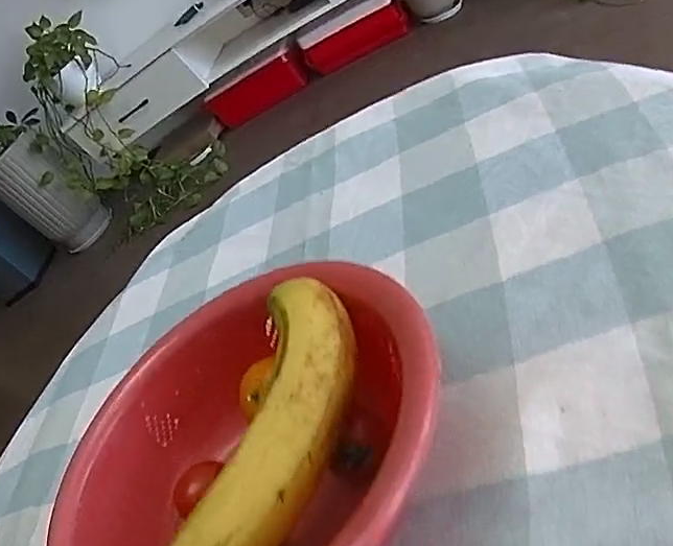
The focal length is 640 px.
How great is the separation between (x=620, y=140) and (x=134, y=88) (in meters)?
1.91

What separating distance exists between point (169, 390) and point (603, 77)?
0.33 metres

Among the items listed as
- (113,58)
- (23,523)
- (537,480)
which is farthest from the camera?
(113,58)

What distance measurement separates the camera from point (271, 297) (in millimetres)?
280

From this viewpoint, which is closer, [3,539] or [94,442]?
[94,442]

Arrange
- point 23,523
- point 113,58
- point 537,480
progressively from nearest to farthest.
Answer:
point 537,480 < point 23,523 < point 113,58

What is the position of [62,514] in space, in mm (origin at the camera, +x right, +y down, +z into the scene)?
(-129, 110, 265)

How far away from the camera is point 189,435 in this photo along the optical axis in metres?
0.32

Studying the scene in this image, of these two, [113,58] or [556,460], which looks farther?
[113,58]

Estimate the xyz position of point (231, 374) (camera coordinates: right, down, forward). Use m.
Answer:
(-0.054, 0.052, 0.323)

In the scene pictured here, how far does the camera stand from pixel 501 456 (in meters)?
0.23

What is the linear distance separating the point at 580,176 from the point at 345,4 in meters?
1.82

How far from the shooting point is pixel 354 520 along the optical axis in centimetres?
17.9

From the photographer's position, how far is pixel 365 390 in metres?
0.27

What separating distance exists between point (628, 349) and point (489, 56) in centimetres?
150.4

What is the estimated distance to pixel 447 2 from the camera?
189.0 centimetres

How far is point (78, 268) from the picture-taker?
2276 millimetres

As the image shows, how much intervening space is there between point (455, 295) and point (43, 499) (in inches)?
11.99

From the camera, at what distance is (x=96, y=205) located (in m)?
2.35

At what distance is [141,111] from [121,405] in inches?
74.70

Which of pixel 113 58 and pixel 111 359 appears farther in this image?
pixel 113 58

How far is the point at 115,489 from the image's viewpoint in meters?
0.29

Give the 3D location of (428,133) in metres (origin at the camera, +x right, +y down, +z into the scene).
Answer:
(0.065, -0.100, 0.441)
